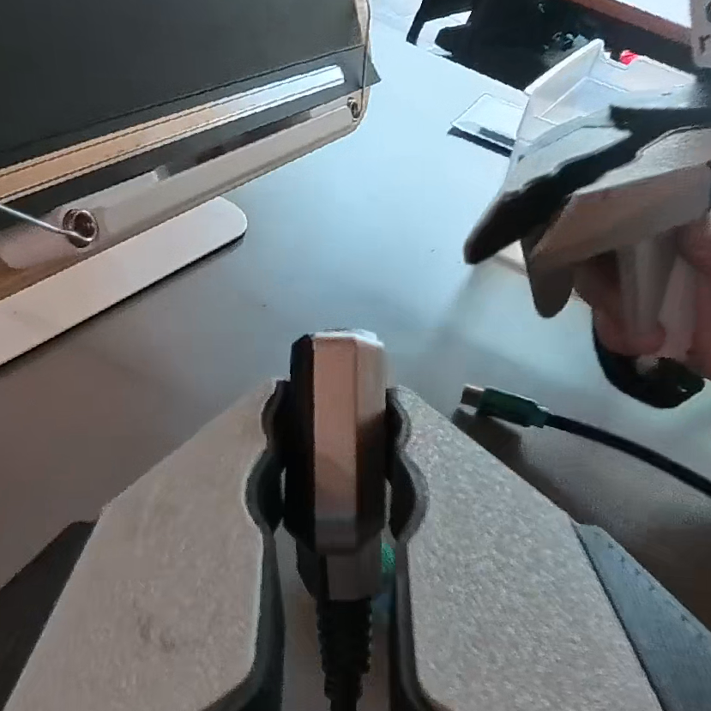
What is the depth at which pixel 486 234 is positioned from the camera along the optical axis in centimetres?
22.4

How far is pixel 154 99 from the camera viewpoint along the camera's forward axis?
0.861 ft

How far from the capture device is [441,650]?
7.3cm

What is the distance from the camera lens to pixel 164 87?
0.874 ft

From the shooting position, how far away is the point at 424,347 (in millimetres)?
386

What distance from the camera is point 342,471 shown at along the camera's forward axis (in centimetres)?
11.5

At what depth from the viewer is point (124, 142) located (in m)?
0.247

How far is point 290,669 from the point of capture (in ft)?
0.714

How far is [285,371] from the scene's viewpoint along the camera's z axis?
1.113 ft

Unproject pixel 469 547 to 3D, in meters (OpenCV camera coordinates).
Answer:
(0.015, 0.026, 0.088)
